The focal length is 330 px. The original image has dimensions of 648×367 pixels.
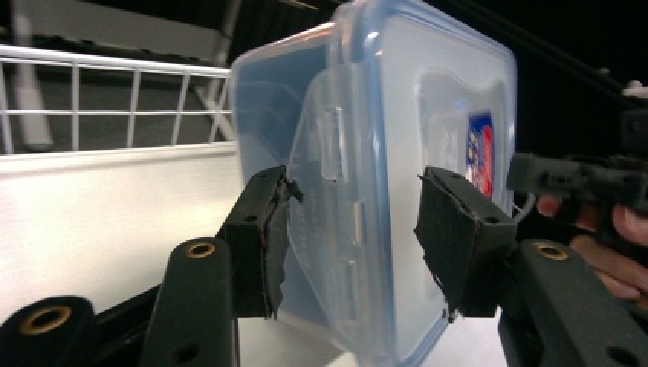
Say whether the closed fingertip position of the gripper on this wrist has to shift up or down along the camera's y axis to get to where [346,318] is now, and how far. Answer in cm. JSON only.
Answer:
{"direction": "down", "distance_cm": 4.6}

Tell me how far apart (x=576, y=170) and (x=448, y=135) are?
0.326ft

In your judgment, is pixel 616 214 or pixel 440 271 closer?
pixel 440 271

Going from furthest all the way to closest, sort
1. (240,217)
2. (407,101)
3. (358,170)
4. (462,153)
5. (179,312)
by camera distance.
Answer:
(462,153) → (407,101) → (358,170) → (240,217) → (179,312)

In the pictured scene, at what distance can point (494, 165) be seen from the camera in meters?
0.224

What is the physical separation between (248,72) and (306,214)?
2.49 inches

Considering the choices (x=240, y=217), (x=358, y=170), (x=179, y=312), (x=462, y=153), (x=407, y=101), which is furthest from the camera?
(x=462, y=153)

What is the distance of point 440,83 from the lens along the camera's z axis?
16.2 centimetres

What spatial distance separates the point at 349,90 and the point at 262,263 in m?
0.053

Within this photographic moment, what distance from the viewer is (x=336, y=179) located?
0.347 ft

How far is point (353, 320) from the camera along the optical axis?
0.126 metres

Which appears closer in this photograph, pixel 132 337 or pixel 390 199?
pixel 132 337

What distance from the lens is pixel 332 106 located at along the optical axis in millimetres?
99

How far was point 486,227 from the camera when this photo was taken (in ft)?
0.234

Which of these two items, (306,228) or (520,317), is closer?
(520,317)

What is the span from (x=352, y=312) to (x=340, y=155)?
6.2cm

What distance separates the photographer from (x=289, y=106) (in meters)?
0.122

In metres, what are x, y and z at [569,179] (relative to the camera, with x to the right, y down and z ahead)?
(0.153, -0.003, 0.206)

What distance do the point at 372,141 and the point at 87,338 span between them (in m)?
0.078

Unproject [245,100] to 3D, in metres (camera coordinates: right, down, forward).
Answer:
(-0.034, -0.037, 0.145)

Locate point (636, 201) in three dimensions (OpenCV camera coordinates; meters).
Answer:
(0.184, 0.010, 0.195)

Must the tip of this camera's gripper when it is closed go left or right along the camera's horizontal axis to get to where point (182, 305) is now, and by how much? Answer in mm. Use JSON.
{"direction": "left", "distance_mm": 33}

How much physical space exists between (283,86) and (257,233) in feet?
0.217

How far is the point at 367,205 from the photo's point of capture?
0.334ft

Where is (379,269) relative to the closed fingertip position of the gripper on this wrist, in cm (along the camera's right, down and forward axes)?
(0.8, 2.1, -0.6)

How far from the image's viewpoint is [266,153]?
5.82 inches

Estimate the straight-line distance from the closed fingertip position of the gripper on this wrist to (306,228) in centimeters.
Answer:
2.6
